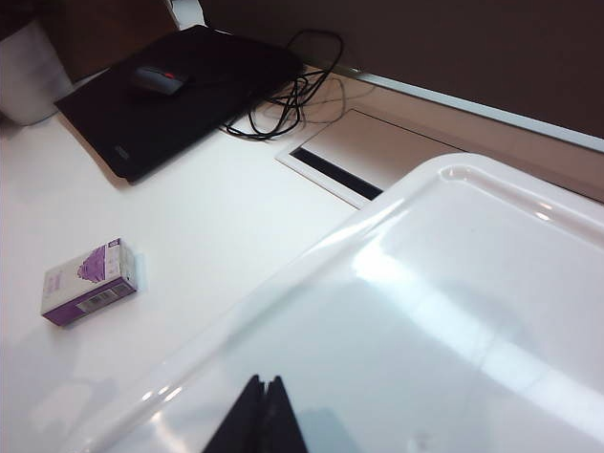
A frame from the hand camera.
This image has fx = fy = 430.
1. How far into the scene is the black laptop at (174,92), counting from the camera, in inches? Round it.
23
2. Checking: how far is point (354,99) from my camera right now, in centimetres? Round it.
50
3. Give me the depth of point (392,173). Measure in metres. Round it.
0.40
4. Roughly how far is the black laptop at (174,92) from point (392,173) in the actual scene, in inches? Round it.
13
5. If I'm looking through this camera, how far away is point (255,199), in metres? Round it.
0.42
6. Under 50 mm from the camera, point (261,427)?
No
